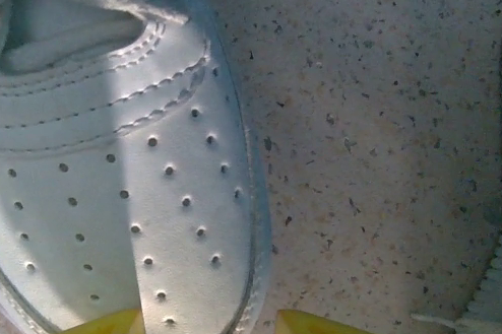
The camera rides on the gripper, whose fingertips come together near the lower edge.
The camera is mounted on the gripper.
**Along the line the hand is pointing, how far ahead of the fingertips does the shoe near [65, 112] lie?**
About 0.008 metres, forward only.

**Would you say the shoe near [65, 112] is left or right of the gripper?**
Left, no doubt.

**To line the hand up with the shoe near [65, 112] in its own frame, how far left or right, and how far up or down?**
Go 0.029 metres left and 0.050 metres up.

